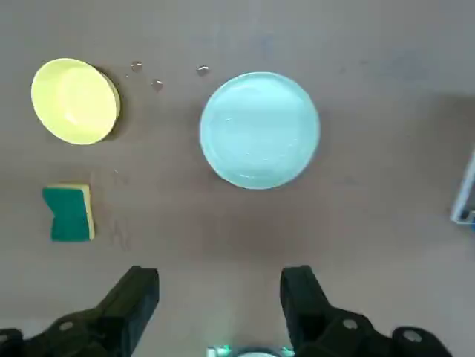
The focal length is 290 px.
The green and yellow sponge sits 0.49 m from the camera.
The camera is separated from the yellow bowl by 0.43 m.
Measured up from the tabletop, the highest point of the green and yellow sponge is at 0.02 m.
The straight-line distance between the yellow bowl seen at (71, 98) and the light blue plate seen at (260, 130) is 0.29 m.
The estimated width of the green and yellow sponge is 0.06 m.
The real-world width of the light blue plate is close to 0.19 m.
